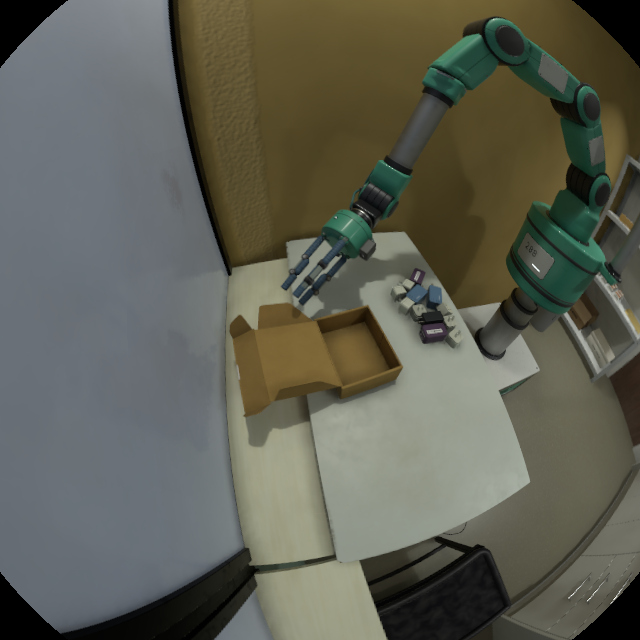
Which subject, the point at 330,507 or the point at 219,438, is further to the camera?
the point at 219,438

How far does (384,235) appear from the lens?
0.839 metres

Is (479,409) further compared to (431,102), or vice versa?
(479,409)

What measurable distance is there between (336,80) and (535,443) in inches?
76.67

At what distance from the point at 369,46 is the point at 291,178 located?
1.597ft

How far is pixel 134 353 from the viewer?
21.4cm

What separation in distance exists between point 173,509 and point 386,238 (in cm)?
91.4

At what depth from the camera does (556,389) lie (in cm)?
112.6

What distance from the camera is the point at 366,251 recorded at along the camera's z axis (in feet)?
1.583

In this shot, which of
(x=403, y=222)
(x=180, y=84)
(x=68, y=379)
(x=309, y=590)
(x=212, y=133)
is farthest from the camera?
(x=403, y=222)

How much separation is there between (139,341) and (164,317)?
7.9 cm

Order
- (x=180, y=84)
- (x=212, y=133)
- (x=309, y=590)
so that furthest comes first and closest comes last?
1. (x=212, y=133)
2. (x=180, y=84)
3. (x=309, y=590)

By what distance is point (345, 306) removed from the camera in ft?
2.073

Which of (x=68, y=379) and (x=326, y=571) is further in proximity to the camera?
(x=326, y=571)

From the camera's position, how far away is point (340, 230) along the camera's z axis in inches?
18.33

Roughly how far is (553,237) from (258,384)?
0.879 metres

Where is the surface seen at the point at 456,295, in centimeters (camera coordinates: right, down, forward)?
(81.5, -14.6, 130.6)

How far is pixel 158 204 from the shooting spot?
0.968 ft

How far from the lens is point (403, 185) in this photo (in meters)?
0.455

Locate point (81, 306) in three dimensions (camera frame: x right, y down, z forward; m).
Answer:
(-0.203, -0.012, 0.139)

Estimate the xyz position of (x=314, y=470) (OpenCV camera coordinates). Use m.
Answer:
(-0.011, 0.292, 0.416)

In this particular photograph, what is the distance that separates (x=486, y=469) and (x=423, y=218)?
0.874 m

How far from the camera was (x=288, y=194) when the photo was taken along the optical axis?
2.293 feet
